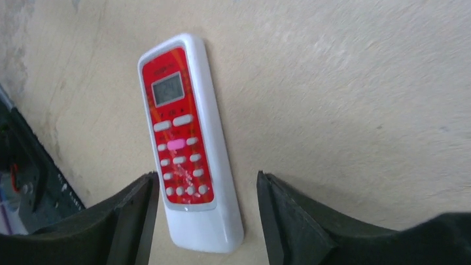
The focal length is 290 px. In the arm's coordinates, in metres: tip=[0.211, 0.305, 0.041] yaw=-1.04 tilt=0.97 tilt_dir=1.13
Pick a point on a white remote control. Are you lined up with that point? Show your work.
White remote control: at (197, 191)
Going straight down, the gripper lands at: (225, 168)
Error right in the picture ≈ -0.017 m
Error up in the picture ≈ -0.015 m
Picture right, in the arm's axes = (cos(yaw), sin(yaw)) = (cos(-1.04), sin(-1.04)) = (0.506, -0.862)
Picture up, in the arm's axes = (-sin(yaw), cos(yaw)) = (0.862, 0.506)
Move = error right * picture right + error up * picture up = -0.017 * (0.506, -0.862) + (-0.015) * (0.862, 0.506) = (-0.022, 0.007) m
New position = tip + move = (0.211, 0.305) + (-0.022, 0.007) = (0.189, 0.312) m
Length of the move = sqrt((-0.022)^2 + 0.007^2) = 0.023 m
Lined up (within 0.02 m)? 0.023 >= 0.02, so no
